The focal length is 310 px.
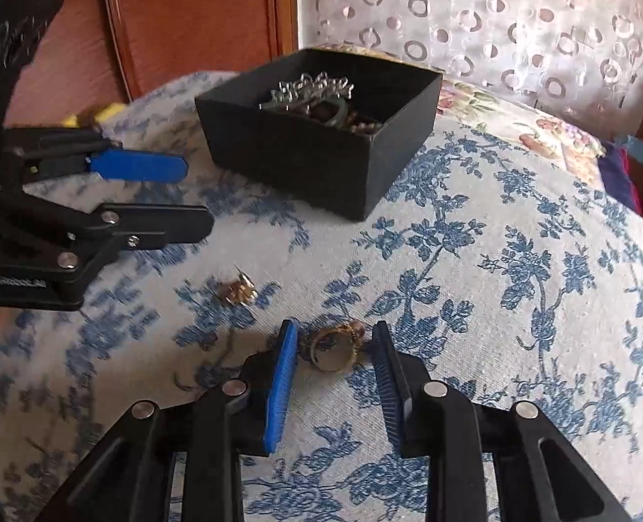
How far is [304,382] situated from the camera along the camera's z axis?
120 millimetres

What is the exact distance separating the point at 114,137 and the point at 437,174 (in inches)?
13.28

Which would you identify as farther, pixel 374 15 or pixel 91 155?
pixel 374 15

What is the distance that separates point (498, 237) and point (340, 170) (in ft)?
0.338

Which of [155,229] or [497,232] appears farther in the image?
[497,232]

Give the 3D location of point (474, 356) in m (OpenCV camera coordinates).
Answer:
(0.069, 0.044, 0.122)

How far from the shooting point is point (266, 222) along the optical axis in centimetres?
17.5

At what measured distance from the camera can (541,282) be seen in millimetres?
141

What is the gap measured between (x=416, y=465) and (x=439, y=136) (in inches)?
9.34

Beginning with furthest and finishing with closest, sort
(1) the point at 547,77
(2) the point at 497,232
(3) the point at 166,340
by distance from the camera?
(1) the point at 547,77
(2) the point at 497,232
(3) the point at 166,340

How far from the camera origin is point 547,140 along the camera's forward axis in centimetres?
78.5

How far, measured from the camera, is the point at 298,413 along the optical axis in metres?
0.112

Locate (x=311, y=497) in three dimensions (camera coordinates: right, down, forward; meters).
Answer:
(-0.005, 0.090, 0.091)

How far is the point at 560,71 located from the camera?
1.137 metres

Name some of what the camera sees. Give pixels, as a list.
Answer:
- gold ring (334, 347)

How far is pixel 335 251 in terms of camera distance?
0.160 m

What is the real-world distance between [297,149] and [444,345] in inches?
4.79

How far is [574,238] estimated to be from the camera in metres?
0.160
